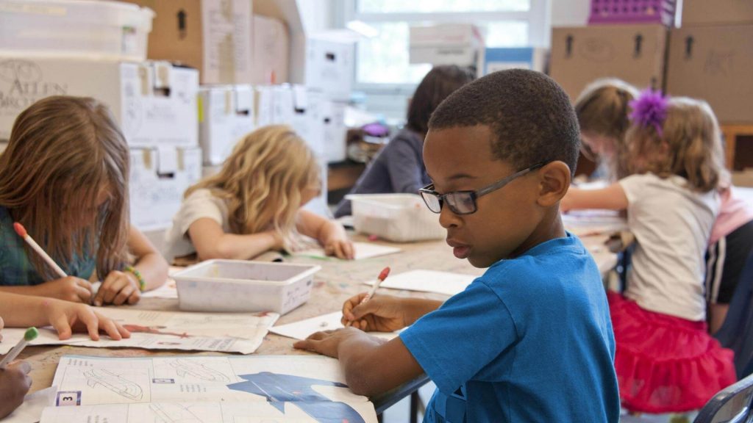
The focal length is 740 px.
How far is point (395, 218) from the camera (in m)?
2.031
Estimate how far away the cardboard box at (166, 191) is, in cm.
271.3
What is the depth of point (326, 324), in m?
1.180
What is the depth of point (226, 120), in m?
3.049
